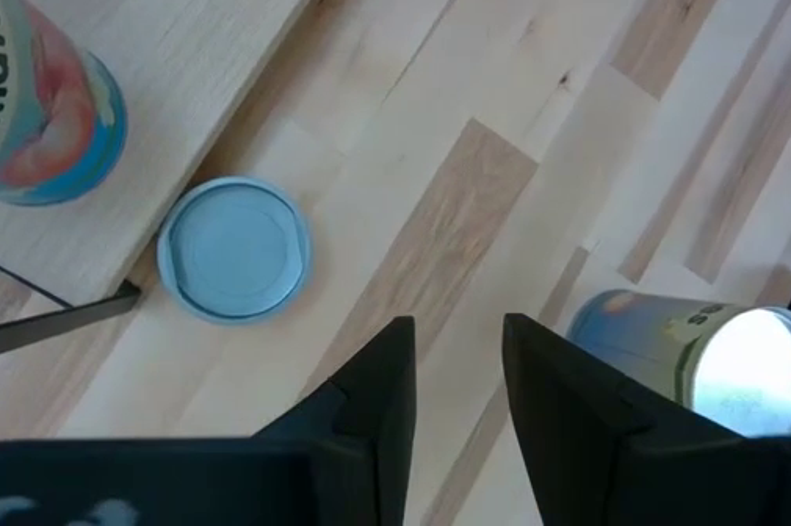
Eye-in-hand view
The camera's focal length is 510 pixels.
What distance lies between the Tomato can at [16, 108] and the tips of the gripper? Reply in plain English. Distance from the fingertips to the Tomato can at [16, 108]: 5.2 inches.
